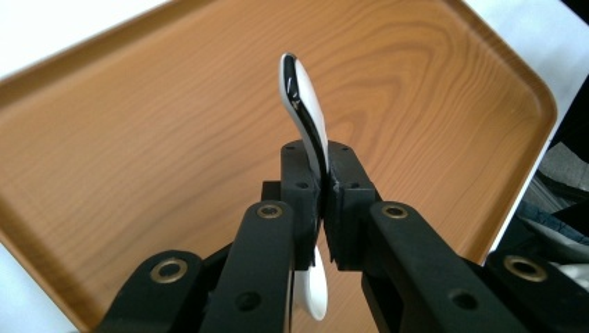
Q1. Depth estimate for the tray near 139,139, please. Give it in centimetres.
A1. Roughly 17 centimetres from the viewpoint.

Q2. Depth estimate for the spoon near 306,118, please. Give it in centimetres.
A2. Roughly 9 centimetres from the viewpoint.

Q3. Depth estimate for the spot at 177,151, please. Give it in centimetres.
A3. Roughly 17 centimetres from the viewpoint.

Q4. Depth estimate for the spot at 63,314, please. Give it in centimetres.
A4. Roughly 13 centimetres from the viewpoint.

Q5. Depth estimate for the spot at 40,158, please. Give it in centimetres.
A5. Roughly 15 centimetres from the viewpoint.

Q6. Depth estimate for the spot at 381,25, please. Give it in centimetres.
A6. Roughly 26 centimetres from the viewpoint.

